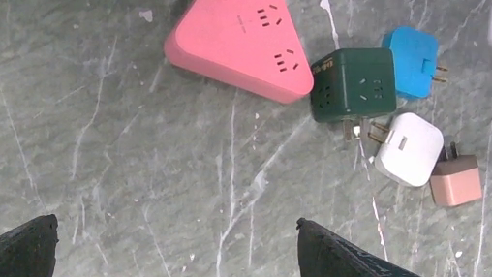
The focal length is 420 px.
Given the pink triangular socket block located at [242, 24] and the white plug located at [408, 148], the object more distant from the gripper's fingertips is the white plug.
Toward the small pink plug located at [455, 181], the dark green adapter must move in the image in this vertical direction: down.
If the dark green adapter were picked up and set down at the small pink plug located at [455, 181], it would have traveled across the image to the right.
From the jaws, the blue plug located at [411, 62] is off to the right as seen in the photo.
the on-screen vertical direction for getting the blue plug located at [411, 62] to the small pink plug located at [455, 181] is down
